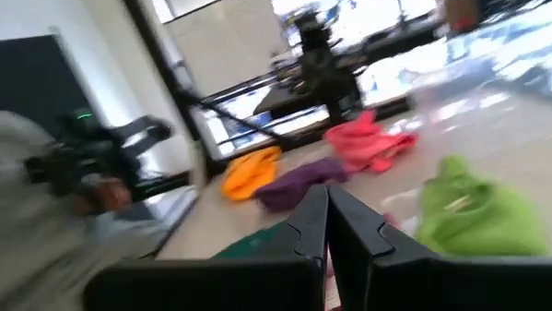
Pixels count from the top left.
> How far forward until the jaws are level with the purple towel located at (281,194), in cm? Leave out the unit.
31.5
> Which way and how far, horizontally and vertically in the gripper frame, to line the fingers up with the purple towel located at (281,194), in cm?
4.0 to the left and 17.7 down
